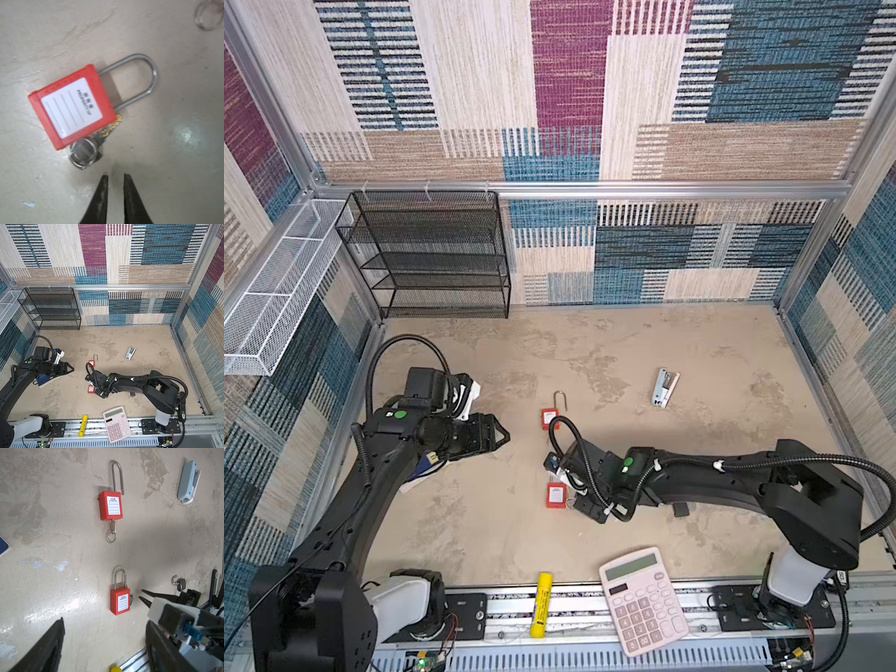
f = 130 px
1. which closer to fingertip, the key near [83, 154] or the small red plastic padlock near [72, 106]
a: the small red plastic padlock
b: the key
b: the key
